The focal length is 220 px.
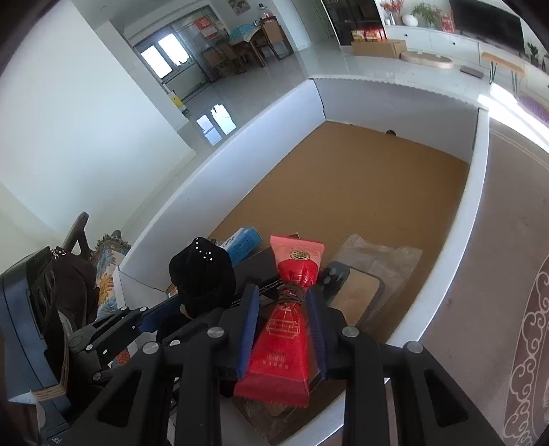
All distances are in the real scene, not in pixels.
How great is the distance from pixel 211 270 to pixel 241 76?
435.8cm

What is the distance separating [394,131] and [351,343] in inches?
14.24

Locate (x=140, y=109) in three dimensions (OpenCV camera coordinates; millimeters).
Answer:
(-1046, -904, 1281)

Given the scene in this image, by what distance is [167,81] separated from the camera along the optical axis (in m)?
3.634

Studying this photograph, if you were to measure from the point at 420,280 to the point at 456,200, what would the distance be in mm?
126

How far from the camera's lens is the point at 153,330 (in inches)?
5.57

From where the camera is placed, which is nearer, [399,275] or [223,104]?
[399,275]

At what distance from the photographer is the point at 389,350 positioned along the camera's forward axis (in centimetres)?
6.4

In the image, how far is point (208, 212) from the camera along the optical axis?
0.324 metres

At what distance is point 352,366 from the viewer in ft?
0.187

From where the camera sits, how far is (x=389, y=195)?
25.9cm

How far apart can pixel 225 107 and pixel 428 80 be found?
239.4cm

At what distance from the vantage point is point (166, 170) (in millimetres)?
1697

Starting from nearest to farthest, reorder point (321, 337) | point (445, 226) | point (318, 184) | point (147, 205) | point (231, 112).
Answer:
point (321, 337)
point (445, 226)
point (318, 184)
point (147, 205)
point (231, 112)

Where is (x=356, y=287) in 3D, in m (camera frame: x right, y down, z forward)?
(0.083, 0.065, 0.202)

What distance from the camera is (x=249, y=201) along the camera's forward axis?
360 millimetres

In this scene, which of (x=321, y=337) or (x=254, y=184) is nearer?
(x=321, y=337)
